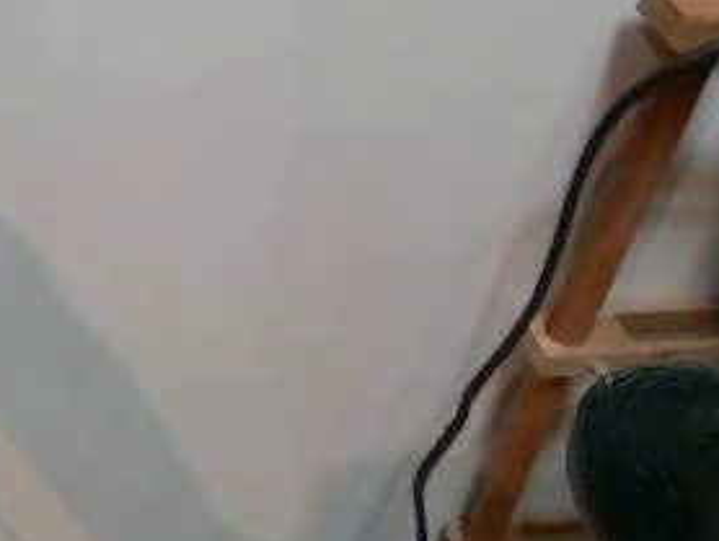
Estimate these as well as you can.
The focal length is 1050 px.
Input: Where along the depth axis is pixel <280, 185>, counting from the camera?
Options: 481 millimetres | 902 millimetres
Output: 481 millimetres
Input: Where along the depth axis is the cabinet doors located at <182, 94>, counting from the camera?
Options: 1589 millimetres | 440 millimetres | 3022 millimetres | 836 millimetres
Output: 440 millimetres
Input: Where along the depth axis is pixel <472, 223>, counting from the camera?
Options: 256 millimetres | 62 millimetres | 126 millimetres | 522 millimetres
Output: 522 millimetres
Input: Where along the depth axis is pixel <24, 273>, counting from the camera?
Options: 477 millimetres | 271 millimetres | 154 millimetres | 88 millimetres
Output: 477 millimetres
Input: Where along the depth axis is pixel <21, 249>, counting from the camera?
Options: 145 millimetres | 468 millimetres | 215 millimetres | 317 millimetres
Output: 468 millimetres
